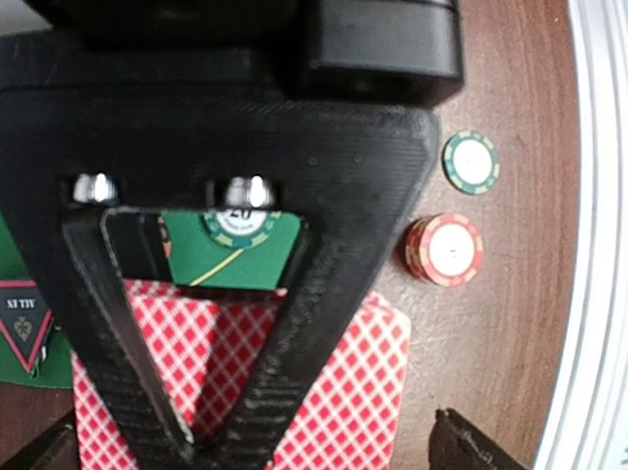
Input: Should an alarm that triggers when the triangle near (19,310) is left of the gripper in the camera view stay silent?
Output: No.
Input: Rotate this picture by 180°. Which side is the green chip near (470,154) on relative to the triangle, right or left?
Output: Left.
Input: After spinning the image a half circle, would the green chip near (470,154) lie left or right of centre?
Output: Left.
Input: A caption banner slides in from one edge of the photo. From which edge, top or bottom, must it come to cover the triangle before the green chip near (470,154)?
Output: Bottom.
